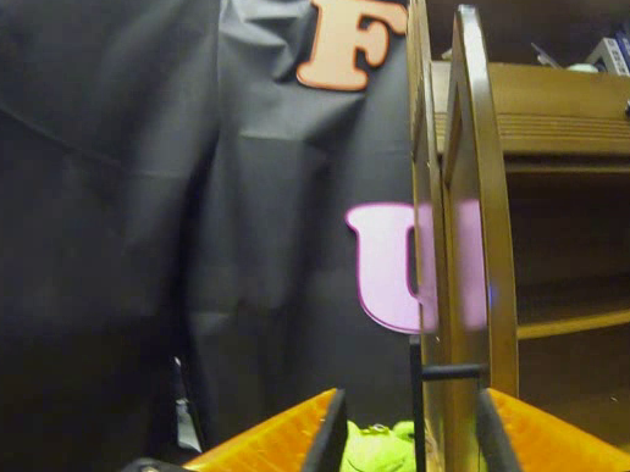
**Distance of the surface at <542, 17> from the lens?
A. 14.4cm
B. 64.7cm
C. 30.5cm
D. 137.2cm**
B

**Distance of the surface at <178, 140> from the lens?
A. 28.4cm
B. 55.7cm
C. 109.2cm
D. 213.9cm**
B

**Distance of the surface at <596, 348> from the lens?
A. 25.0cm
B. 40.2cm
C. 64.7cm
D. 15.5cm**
C

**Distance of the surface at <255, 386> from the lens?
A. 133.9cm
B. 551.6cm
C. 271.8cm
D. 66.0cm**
D

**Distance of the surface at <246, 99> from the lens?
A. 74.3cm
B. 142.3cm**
A

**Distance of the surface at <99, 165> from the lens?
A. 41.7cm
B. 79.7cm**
A

